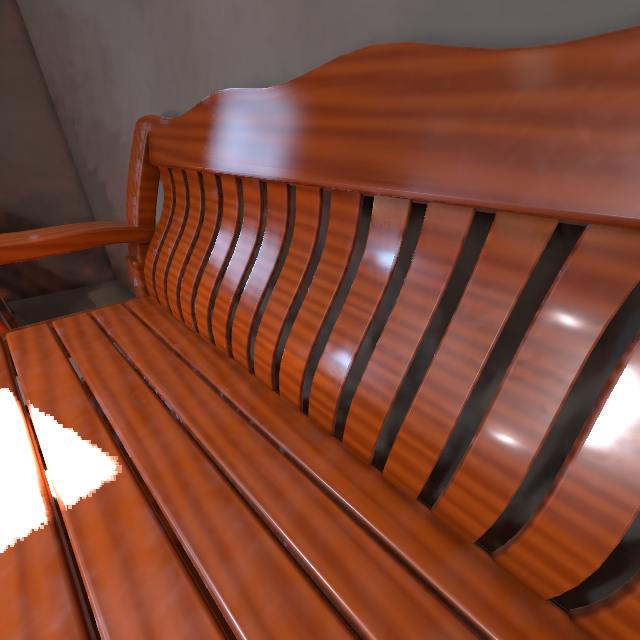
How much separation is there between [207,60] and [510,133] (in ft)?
2.409

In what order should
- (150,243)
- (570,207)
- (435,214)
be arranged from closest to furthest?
1. (570,207)
2. (435,214)
3. (150,243)

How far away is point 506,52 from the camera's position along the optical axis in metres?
0.270

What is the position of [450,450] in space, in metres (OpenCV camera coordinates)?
(0.299, 0.299, 0.571)

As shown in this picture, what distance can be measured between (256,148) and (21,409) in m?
0.706

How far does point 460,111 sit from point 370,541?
583mm

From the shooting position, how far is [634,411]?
26.5 centimetres

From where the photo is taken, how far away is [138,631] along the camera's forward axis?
10.83 inches

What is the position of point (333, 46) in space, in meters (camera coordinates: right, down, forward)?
(0.023, -0.470, 0.428)

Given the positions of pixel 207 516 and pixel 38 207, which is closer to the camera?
pixel 207 516

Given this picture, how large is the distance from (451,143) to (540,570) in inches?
21.15

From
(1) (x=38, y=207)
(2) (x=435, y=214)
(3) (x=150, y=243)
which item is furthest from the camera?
(1) (x=38, y=207)

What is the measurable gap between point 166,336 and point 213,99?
0.610 m

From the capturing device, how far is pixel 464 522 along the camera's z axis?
13.90 inches

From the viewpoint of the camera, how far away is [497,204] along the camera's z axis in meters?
0.296

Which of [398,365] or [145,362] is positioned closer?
[398,365]

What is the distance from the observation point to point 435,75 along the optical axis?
310mm

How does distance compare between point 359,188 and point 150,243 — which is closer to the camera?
point 359,188

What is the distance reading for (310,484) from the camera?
41.8 cm

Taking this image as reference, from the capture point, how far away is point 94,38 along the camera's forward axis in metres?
0.911

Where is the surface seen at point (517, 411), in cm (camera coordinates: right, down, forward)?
(24.7, 11.4, 31.1)

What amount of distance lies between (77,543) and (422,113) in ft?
2.395

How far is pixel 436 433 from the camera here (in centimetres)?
35.3
